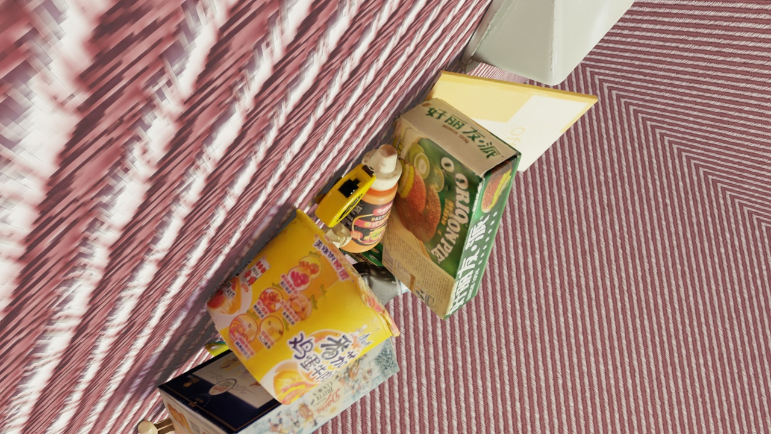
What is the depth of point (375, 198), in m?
0.543
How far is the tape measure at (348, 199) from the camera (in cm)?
51.5
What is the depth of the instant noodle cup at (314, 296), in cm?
46.4
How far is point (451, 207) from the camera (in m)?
0.571
